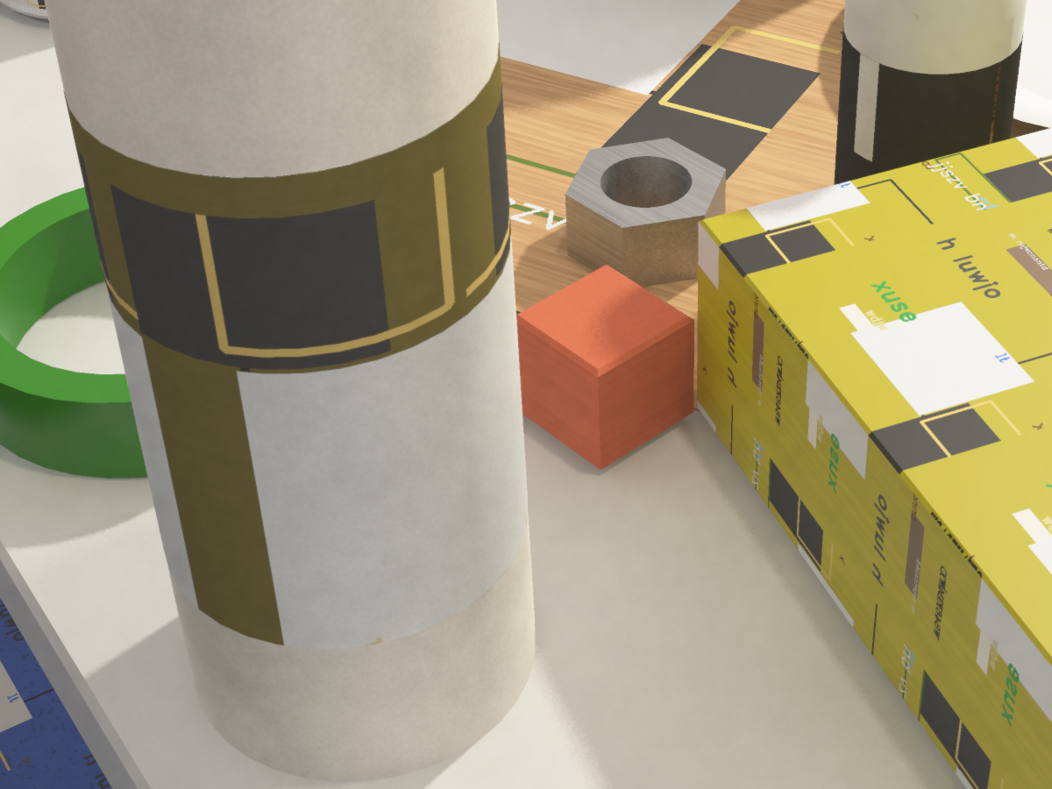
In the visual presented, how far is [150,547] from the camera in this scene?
0.488m

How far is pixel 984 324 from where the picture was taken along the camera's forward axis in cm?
44.4

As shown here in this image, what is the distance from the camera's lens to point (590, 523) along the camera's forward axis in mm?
487

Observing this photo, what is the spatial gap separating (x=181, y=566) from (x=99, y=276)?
176 mm

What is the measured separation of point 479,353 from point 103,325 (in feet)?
0.668

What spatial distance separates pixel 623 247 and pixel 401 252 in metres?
0.200

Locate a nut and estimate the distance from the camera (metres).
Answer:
[643,231], 0.544 metres

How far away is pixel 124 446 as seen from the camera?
19.66 inches

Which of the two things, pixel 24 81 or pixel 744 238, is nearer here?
pixel 744 238

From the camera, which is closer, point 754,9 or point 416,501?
point 416,501

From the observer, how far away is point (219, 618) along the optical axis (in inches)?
16.16

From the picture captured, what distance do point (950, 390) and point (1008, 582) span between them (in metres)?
0.056

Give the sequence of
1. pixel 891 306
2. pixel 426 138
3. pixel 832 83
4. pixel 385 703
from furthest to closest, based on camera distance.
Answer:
pixel 832 83
pixel 891 306
pixel 385 703
pixel 426 138

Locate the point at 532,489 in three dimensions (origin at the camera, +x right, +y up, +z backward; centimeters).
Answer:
(0.2, -2.3, -49.7)

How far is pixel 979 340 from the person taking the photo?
1.445 feet

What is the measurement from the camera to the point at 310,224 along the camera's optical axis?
0.342 m

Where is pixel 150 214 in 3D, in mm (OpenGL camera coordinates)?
(-63, 30, -347)

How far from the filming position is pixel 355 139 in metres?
0.334
